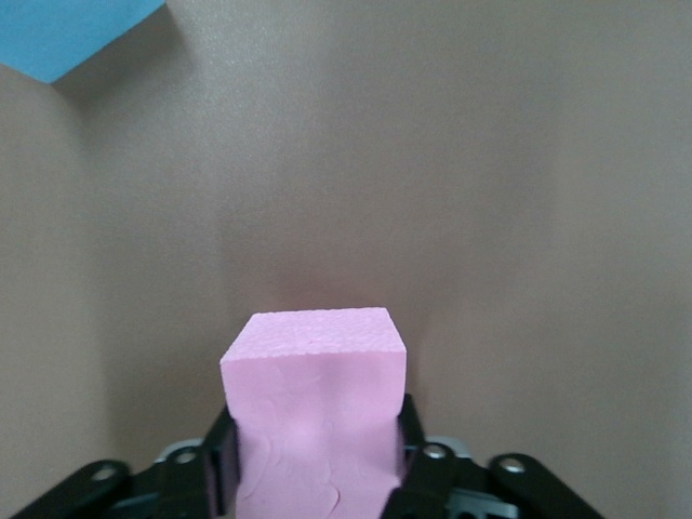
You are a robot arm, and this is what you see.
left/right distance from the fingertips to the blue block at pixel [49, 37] My estimate is 9.7cm left.
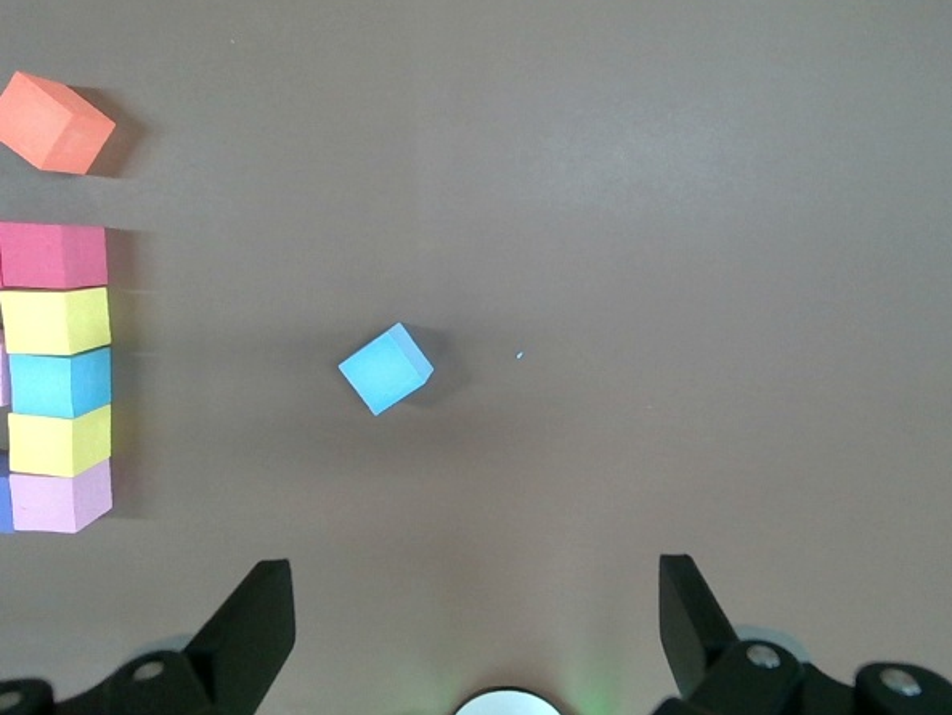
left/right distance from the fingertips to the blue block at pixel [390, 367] My estimate is 10.4cm left.
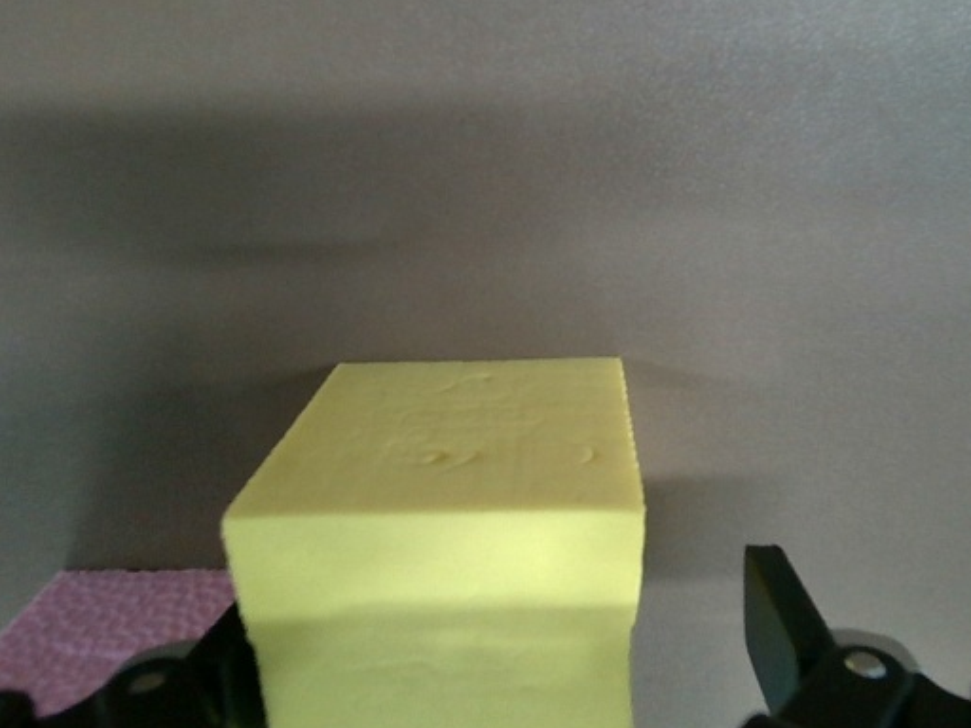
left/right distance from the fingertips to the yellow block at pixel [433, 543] My estimate is 1.0cm left.
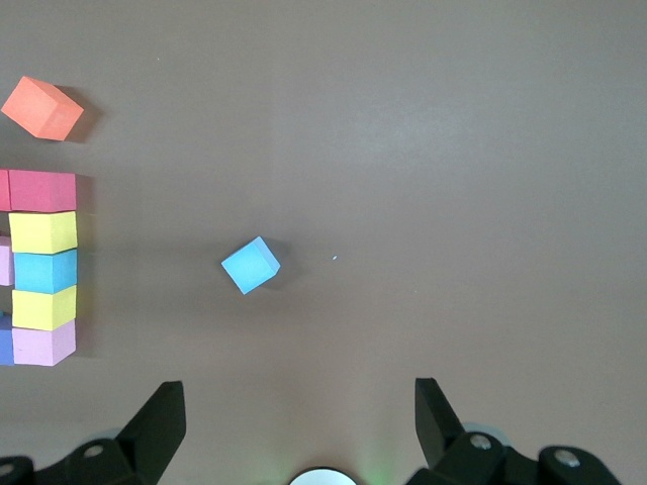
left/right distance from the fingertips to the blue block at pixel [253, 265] My estimate is 9.4cm left.
